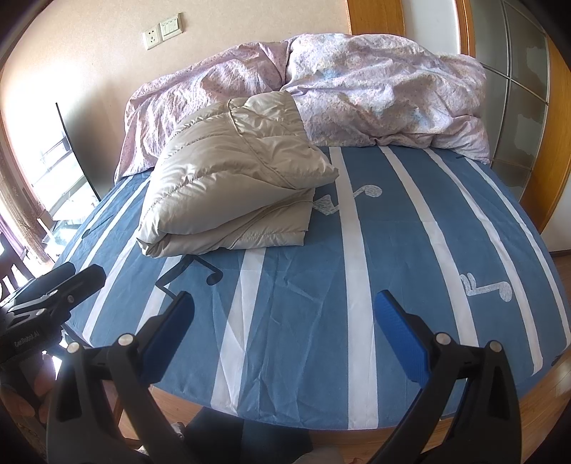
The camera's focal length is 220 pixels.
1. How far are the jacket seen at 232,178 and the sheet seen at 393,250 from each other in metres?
Roughly 0.224 m.
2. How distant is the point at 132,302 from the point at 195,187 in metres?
Roughly 0.200 m.
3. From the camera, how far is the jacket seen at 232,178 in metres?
Roughly 0.247 m.
